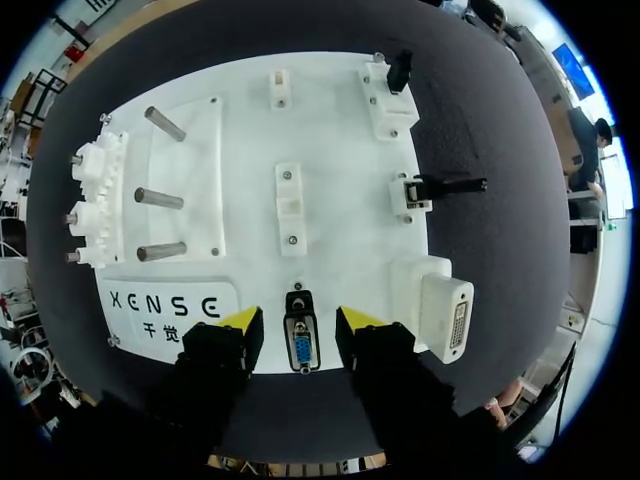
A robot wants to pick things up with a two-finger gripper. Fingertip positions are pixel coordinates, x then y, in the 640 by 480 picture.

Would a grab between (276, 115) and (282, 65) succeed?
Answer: Yes

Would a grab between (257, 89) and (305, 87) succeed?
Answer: Yes

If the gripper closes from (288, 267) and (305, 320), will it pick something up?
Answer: No

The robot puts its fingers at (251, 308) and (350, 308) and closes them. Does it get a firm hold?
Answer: Yes

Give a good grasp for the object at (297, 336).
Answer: [[269, 324], [333, 316]]

